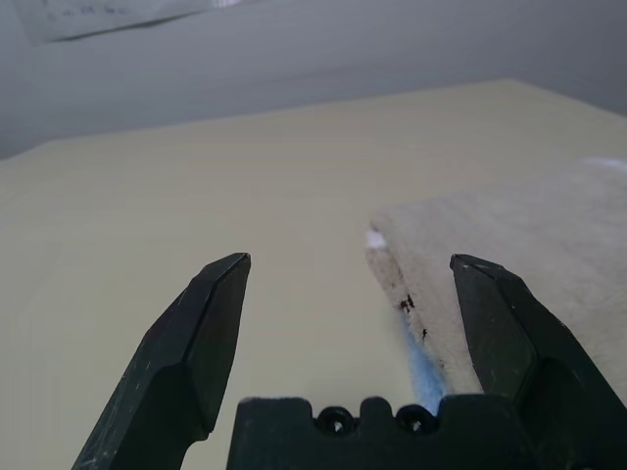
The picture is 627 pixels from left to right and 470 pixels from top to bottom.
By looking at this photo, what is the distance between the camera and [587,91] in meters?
0.925

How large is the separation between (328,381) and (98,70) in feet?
3.382

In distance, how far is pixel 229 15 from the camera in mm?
870

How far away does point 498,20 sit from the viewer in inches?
33.72

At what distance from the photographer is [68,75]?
0.965 meters

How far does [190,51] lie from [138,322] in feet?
2.655

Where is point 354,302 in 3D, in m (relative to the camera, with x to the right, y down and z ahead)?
(0.036, 0.052, 0.298)

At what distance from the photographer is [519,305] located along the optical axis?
0.089 meters

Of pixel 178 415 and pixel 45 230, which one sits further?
pixel 45 230

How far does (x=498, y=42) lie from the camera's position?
880 mm

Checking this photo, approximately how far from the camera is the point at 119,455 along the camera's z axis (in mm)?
61

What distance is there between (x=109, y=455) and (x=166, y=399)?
0.58 inches

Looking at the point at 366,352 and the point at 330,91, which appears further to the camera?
the point at 330,91

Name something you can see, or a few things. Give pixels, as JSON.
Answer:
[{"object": "light blue cloth", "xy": [422, 367]}, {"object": "beige towel", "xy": [509, 254]}]

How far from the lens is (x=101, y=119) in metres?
1.020

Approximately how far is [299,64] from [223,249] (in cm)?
67.3

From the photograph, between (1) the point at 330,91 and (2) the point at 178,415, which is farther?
(1) the point at 330,91

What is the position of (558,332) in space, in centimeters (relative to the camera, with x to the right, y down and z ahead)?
(5.3, 2.1, 8.0)
